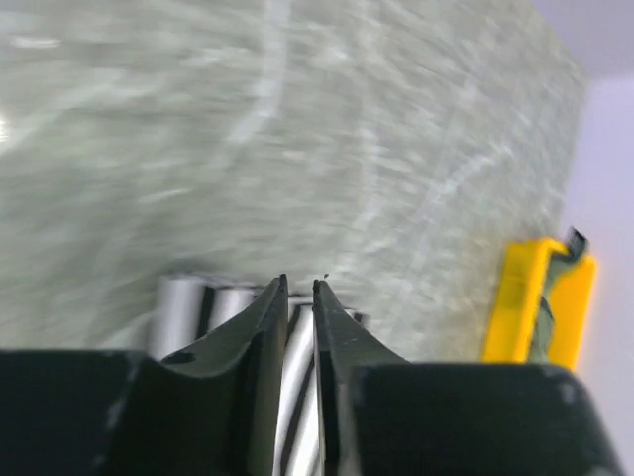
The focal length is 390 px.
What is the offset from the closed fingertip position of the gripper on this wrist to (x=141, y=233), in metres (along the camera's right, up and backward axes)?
(-0.109, 0.022, -0.104)

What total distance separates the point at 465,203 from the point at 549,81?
0.912 ft

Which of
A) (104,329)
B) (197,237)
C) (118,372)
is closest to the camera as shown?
(118,372)

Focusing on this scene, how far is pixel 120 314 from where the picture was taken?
253 mm

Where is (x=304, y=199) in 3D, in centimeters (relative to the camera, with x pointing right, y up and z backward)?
(-0.9, 3.5, -33.3)

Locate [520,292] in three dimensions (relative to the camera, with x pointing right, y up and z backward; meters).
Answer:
(0.292, -0.073, -0.549)

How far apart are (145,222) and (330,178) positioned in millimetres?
162

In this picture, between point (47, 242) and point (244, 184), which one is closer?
point (47, 242)

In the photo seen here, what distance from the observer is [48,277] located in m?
0.225

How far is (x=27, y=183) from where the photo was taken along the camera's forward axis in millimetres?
212

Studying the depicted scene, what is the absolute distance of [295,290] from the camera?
0.342 metres

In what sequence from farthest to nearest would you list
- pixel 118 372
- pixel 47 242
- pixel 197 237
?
1. pixel 197 237
2. pixel 47 242
3. pixel 118 372

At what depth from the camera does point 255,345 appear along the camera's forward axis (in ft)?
0.274

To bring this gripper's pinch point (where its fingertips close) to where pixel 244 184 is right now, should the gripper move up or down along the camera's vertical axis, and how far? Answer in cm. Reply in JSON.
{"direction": "up", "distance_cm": 6.0}

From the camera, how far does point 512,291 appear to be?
0.560 meters

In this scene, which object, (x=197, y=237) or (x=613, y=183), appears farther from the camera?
(x=613, y=183)

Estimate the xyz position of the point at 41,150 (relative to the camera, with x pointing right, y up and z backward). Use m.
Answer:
(-0.153, 0.050, -0.214)

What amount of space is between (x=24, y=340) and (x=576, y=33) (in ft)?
2.460

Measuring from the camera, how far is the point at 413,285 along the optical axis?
45.1 centimetres

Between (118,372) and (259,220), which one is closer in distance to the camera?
(118,372)

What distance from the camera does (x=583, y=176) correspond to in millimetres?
702

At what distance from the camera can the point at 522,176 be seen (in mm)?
582

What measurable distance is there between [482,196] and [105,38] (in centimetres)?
45.9

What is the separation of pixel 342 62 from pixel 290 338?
0.796ft

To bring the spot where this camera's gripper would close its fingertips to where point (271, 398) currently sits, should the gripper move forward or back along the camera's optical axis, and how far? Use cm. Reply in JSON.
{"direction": "back", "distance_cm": 4.6}

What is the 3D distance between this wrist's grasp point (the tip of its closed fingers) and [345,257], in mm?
227

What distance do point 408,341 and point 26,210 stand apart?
0.394 m
